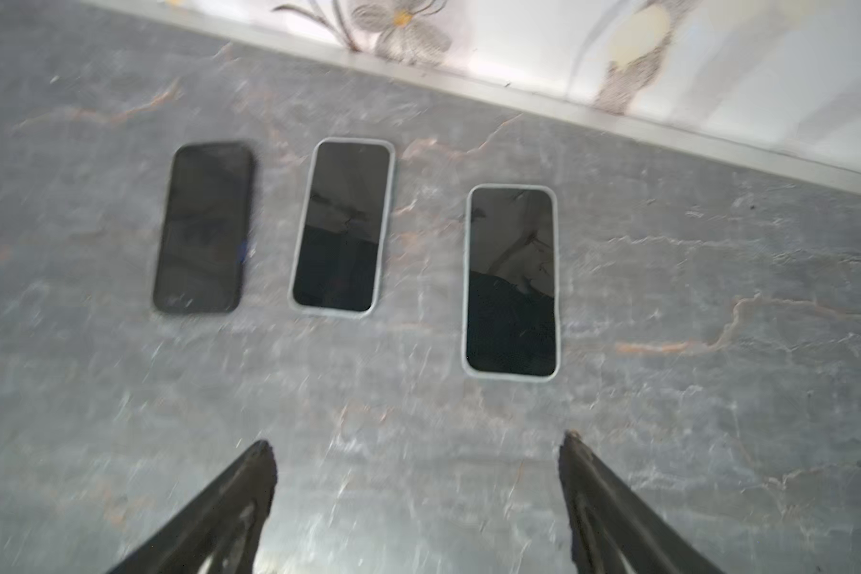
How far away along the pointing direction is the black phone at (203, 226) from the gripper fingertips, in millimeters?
Approx. 216 mm.
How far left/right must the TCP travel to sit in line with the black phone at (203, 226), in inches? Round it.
Something like 7 in left.
